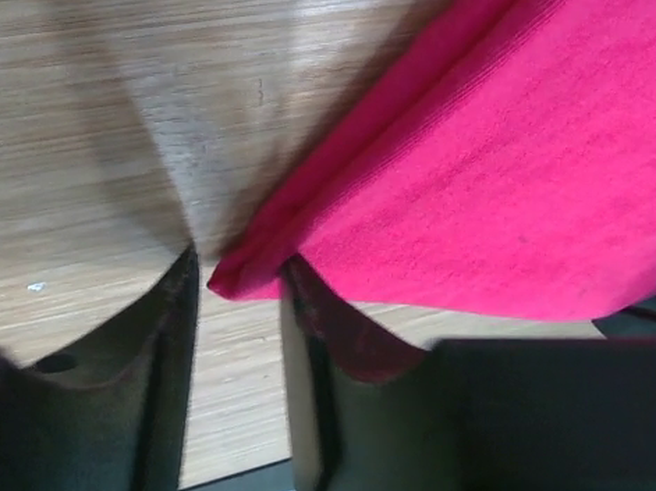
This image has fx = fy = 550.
The approach depth from the fingertips to the cloth at pixel column 511, row 175 is about 1.4 cm.
To line the gripper up with the cloth at pixel column 511, row 175, it needs to move 7.2 cm right.
